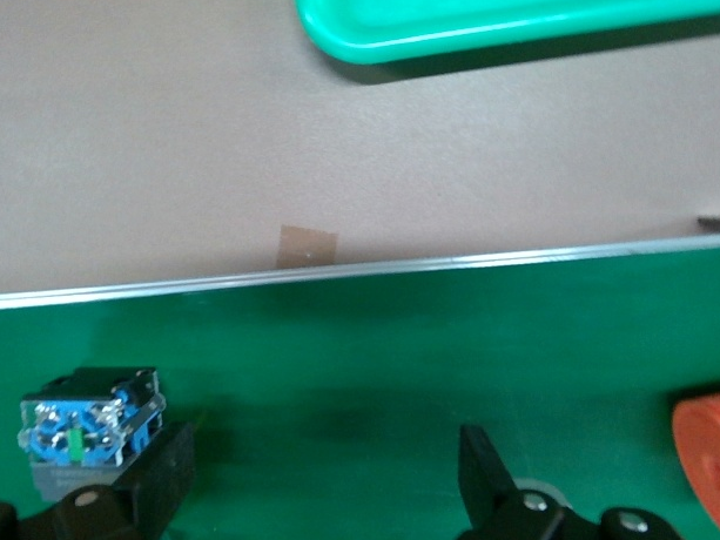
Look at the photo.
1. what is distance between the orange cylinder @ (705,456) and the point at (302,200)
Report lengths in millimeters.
The distance is about 189 mm.
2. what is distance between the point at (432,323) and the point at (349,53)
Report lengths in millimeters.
The distance is about 118 mm.
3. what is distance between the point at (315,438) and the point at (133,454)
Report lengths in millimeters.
The distance is about 64 mm.
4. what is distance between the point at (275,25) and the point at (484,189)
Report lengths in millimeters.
The distance is about 127 mm.
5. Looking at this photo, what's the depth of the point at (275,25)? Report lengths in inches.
It's about 8.5 in away.
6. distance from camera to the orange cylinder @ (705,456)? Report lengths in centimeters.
It's 14.6 cm away.
